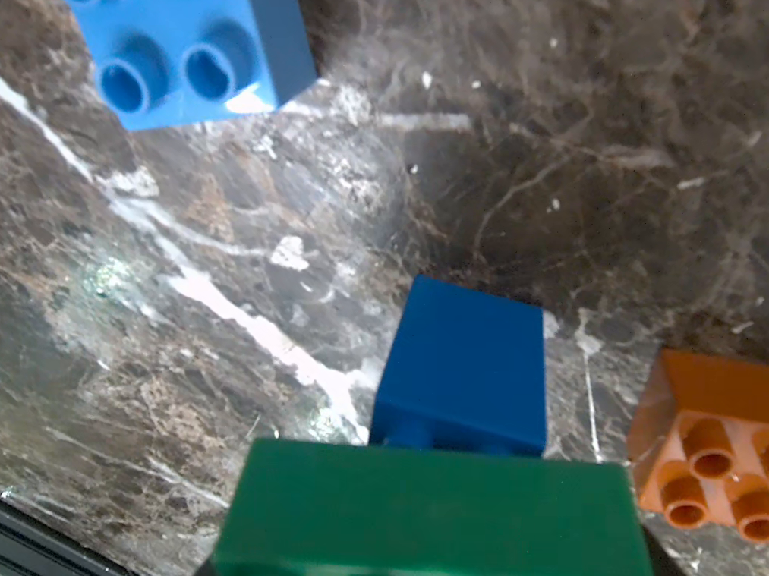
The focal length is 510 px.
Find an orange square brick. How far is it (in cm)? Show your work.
Position in the image: (732, 436)
Edge pixels: (716, 522), (745, 362)
Apparent size = √((745 - 716)² + (522 - 362)²) = 163 px
Real size ≈ 3.6 cm
Distance from the camera = focal length · real size / apparent size = 510 · 3.6 / 163 = 11.3 cm
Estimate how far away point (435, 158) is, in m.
0.11
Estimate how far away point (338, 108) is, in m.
0.10
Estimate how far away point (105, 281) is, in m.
0.14
